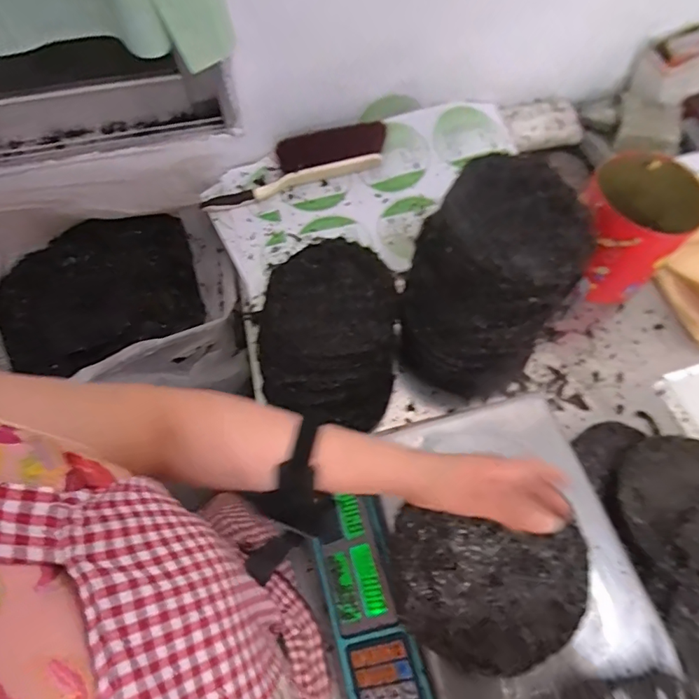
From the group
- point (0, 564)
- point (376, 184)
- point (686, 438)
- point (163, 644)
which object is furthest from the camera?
point (376, 184)

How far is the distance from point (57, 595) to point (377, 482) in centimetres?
24.0

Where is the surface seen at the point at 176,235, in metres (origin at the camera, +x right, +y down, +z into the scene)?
(-0.363, -0.239, 0.987)

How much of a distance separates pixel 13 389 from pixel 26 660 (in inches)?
6.25

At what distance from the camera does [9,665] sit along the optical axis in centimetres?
16.2

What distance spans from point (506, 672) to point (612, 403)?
46.0 centimetres

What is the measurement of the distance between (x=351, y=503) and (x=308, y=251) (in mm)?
373

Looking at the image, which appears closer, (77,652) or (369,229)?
(77,652)

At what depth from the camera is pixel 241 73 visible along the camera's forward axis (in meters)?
0.78

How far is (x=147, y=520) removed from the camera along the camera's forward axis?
0.784 ft

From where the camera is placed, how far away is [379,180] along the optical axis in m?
0.90

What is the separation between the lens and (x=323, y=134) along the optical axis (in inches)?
33.63

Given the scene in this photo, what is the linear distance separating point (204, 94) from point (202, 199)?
0.595ft

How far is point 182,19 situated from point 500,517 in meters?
0.78

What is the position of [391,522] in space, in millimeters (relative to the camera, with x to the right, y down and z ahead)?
(45, 184, 502)

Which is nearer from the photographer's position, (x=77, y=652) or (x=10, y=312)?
(x=77, y=652)

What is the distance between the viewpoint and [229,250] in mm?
867

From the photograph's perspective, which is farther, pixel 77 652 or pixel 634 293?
pixel 634 293

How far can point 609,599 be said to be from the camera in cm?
47.0

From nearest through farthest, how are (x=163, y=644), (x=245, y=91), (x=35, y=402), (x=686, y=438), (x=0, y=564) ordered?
1. (x=0, y=564)
2. (x=163, y=644)
3. (x=35, y=402)
4. (x=686, y=438)
5. (x=245, y=91)

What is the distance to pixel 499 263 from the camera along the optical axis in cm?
56.9

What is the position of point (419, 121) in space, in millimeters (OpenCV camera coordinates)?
(130, -426, 879)

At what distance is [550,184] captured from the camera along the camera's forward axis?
24.89 inches
